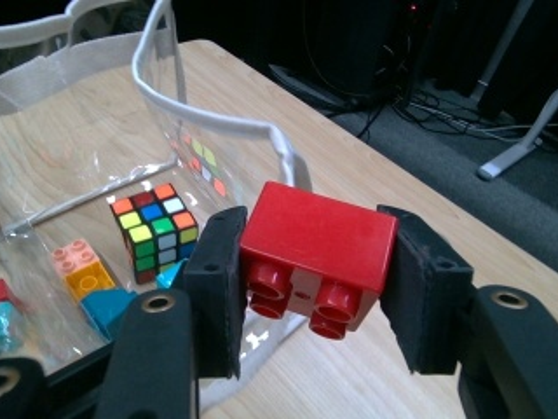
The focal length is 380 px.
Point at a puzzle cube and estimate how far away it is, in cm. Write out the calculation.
Location: (156, 222)
Endpoints: (125, 244), (194, 219)
Size in the image = √((194 - 125)² + (244 - 219)²) = 73 px
True size ≈ 5.7 cm
Depth = focal length · true size / size in the image = 380 · 5.7 / 73 = 29.7 cm
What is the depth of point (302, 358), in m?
0.308
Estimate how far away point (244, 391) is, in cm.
28.5
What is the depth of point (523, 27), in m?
1.649
